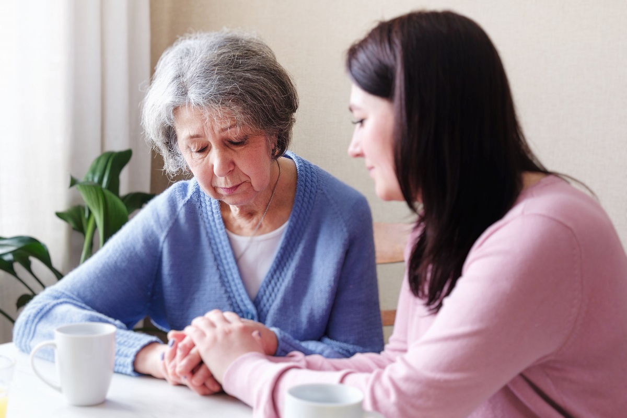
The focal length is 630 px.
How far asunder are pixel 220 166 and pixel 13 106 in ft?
4.30

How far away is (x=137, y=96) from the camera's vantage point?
105 inches

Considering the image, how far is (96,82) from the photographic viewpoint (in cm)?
244

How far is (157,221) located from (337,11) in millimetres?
1299

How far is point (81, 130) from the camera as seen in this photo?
2438mm

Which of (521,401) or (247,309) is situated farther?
(247,309)

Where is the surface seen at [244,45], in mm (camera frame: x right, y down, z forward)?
(-134, -318, 1229)

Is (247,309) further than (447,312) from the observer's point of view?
Yes

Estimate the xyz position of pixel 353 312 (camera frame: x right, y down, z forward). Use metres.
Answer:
(0.08, 0.21, 1.31)

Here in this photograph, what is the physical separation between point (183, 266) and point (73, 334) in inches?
18.6

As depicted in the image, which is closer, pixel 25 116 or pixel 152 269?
pixel 152 269

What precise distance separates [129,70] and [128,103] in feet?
0.48

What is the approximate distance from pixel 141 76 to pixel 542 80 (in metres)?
1.60

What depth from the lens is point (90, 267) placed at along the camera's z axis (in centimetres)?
128

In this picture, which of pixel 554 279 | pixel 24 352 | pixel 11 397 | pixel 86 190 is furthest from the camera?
pixel 86 190

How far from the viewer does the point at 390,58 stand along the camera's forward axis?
2.57 ft

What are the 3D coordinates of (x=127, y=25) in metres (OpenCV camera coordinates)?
(-0.75, -0.74, 2.56)

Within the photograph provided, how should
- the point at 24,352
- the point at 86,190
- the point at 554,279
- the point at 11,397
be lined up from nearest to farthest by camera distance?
the point at 554,279, the point at 11,397, the point at 24,352, the point at 86,190

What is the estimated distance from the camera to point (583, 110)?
6.45ft

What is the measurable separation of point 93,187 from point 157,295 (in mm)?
859

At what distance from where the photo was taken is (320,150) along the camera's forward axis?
6.14 feet

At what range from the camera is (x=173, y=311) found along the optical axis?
53.9 inches

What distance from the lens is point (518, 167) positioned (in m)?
0.82
